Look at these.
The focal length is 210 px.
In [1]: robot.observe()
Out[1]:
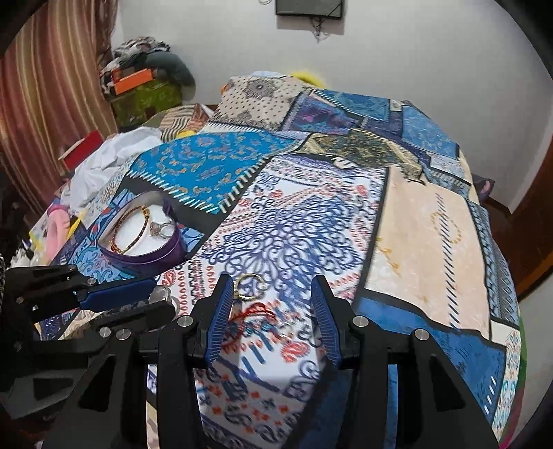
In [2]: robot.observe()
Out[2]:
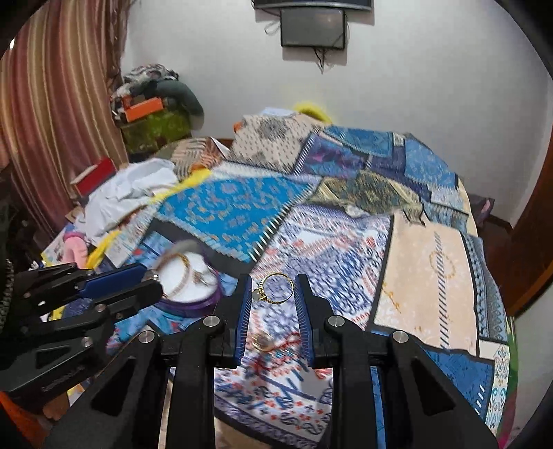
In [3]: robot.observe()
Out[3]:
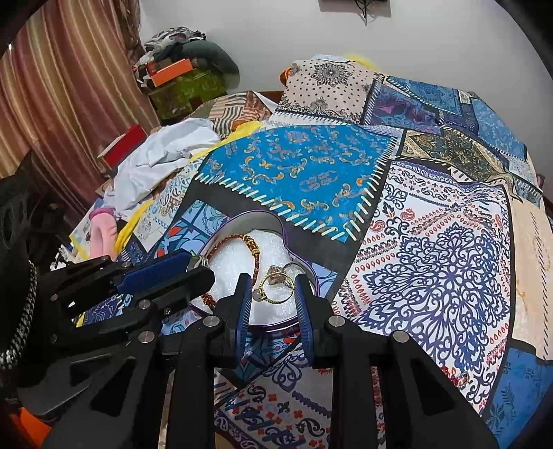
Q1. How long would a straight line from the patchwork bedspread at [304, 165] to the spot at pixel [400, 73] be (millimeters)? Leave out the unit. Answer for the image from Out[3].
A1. 1267

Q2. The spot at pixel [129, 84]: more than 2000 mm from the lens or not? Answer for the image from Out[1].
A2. no

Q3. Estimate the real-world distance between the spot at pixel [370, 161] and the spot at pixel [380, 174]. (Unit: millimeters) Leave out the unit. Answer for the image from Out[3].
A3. 29

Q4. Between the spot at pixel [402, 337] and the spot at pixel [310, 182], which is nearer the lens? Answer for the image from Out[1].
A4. spot at pixel [402, 337]

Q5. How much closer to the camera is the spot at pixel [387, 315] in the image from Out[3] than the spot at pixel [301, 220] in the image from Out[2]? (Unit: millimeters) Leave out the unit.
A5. 225

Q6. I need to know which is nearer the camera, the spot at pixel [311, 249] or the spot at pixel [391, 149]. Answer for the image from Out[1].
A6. spot at pixel [311, 249]

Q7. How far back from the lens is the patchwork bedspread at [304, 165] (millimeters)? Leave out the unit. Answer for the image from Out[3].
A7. 247

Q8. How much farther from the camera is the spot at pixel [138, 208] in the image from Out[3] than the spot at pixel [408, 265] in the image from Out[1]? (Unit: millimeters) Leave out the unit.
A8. 360

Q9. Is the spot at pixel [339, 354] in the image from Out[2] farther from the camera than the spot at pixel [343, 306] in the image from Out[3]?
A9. no

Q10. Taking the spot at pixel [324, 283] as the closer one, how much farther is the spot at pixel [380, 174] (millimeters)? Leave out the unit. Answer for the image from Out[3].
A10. 49

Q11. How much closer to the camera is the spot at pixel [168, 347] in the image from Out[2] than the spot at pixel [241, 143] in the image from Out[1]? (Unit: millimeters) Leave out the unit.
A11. 306

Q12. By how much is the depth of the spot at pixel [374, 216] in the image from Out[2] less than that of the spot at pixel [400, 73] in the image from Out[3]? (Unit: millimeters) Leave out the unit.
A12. 526

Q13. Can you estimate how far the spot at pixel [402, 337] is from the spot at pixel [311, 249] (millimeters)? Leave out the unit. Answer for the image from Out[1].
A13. 100

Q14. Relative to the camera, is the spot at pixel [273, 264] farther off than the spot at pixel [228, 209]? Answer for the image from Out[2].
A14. no

